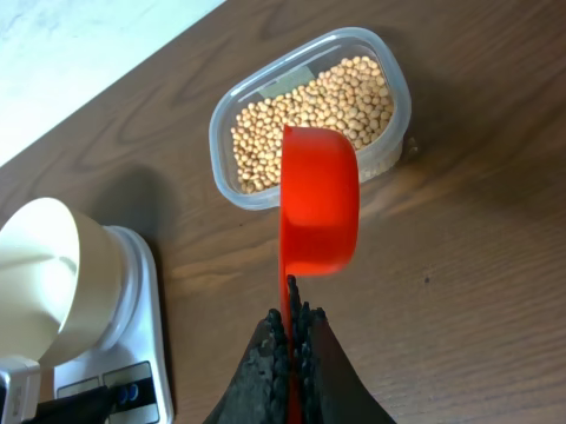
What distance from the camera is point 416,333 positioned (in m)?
0.277

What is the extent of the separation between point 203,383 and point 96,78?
1.460ft

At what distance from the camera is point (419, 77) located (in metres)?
0.331

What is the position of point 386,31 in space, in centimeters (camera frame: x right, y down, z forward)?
(9.8, -17.1, 36.0)

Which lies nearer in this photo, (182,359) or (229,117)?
(229,117)

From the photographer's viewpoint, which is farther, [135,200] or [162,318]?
[135,200]

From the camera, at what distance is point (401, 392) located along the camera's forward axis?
272 millimetres

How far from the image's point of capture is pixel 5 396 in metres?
0.264

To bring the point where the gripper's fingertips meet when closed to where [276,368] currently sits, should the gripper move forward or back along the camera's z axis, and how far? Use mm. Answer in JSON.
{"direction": "back", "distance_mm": 21}

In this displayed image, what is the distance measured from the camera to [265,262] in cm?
35.3

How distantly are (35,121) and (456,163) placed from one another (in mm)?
602

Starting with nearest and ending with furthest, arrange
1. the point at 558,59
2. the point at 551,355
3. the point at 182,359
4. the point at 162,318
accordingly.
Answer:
the point at 551,355, the point at 558,59, the point at 182,359, the point at 162,318

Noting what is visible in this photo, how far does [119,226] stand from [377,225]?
29.4cm

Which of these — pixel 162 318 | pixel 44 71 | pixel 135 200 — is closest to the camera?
pixel 162 318

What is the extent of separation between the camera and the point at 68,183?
0.547m

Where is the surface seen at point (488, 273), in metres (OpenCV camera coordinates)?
(0.143, 0.043, 0.265)

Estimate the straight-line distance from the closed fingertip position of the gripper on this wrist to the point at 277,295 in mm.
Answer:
247

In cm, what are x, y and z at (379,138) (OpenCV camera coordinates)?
(6.4, -4.9, 25.3)

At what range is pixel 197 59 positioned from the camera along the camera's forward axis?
482mm

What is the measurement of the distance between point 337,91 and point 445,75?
0.096 m

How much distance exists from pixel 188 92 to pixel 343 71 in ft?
0.782

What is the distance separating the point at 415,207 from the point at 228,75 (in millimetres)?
272

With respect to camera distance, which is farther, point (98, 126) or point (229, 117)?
point (98, 126)

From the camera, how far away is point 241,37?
1.489ft

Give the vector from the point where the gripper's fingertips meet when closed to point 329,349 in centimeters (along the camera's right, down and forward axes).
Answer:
(1.0, -0.7, -2.0)

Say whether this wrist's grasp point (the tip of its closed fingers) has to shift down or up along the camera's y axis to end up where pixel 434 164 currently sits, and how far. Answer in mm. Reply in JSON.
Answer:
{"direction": "up", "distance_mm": 72}

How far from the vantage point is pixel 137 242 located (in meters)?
0.413
